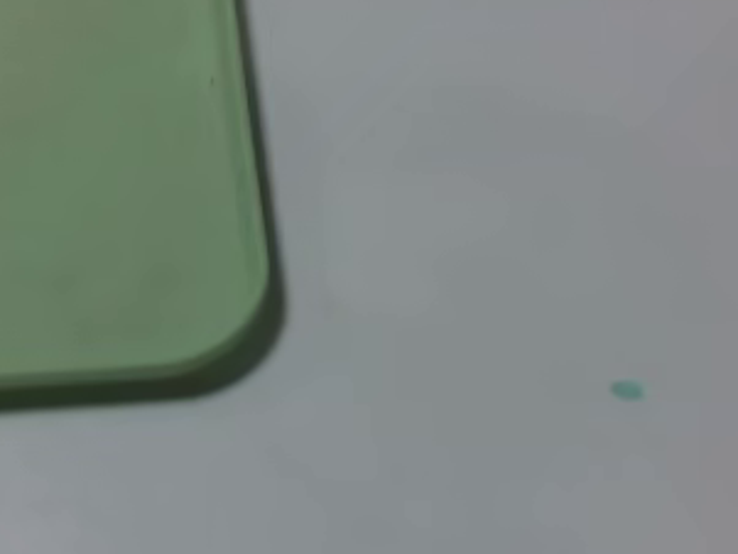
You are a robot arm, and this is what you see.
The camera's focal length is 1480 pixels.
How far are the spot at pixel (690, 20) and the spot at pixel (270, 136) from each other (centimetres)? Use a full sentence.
Measured in 3D, the distance from the spot at pixel (690, 20) to the spot at pixel (270, 136) is 15.3 cm.
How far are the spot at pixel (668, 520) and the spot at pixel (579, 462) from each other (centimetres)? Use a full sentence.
Measured in 3D, the distance from the spot at pixel (668, 520) to the spot at pixel (579, 462) is 2.8 cm.
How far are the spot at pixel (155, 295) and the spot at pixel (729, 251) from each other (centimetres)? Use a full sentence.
Measured in 3D, the distance from the spot at pixel (155, 295) to the spot at pixel (729, 251) is 17.4 cm.
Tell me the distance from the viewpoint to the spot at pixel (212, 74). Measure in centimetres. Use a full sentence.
In this image, the depth of the spot at pixel (212, 74) is roughly 47.7 cm.
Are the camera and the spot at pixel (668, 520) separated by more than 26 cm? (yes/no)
yes
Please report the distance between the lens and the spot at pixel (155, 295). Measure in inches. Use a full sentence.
Seen from the camera, the spot at pixel (155, 295) lies at a depth of 16.7 in.
